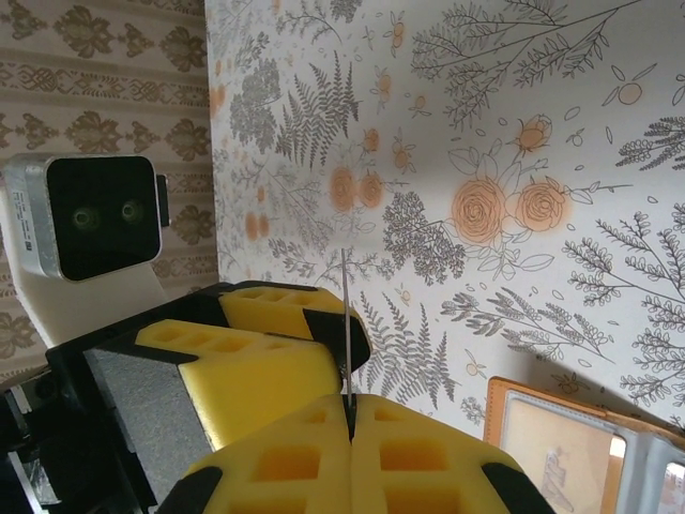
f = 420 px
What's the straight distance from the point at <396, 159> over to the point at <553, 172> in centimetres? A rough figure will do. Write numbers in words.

twelve centimetres

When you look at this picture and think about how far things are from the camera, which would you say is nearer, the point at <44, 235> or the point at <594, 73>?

the point at <44, 235>

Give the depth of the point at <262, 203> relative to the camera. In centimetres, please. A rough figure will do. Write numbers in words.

fifty-two centimetres

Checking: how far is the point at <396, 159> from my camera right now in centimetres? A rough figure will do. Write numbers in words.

thirty-one centimetres

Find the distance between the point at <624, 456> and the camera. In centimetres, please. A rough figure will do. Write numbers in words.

nineteen centimetres

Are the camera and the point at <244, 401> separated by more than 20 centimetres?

nope

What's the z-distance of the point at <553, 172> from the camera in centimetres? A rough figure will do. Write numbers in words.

twenty-two centimetres

